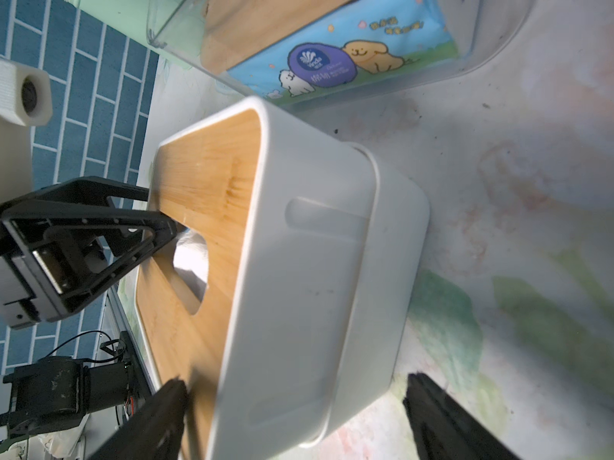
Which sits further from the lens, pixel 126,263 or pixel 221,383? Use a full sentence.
In terms of distance to the camera, between pixel 221,383 and pixel 126,263 the larger belongs to pixel 126,263.
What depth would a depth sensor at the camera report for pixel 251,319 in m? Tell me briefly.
The camera is separated from pixel 251,319 by 0.073 meters.
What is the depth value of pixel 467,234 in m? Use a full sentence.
Seen from the camera, pixel 467,234 lies at a depth of 0.133 meters.
